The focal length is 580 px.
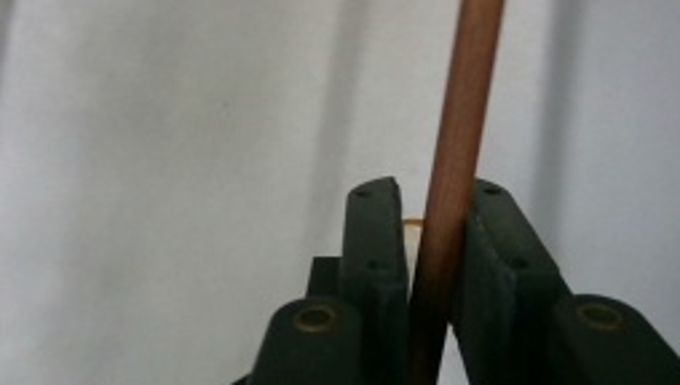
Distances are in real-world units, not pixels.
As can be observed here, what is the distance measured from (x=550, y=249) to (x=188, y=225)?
9.7 cm

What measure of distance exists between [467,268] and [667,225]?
3.20 inches

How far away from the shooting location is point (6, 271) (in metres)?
0.173

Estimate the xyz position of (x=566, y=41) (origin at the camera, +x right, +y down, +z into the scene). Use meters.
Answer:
(0.060, -0.040, 0.149)

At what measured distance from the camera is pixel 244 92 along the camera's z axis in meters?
0.165

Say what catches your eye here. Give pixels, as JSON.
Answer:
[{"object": "wooden stick", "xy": [464, 116]}]

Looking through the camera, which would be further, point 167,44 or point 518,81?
point 167,44

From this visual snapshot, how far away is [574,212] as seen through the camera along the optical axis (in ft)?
0.471

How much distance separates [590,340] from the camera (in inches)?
2.52

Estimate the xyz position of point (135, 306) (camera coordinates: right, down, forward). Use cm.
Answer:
(-5.6, 3.1, 16.4)

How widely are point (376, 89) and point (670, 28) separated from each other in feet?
0.256

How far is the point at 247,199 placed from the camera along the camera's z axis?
161 mm

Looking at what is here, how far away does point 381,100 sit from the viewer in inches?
6.18

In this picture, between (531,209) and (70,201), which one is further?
(70,201)

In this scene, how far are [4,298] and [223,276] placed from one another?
66mm

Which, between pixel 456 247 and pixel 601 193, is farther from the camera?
pixel 601 193

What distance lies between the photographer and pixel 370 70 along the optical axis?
15.9cm

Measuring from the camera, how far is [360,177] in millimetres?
156
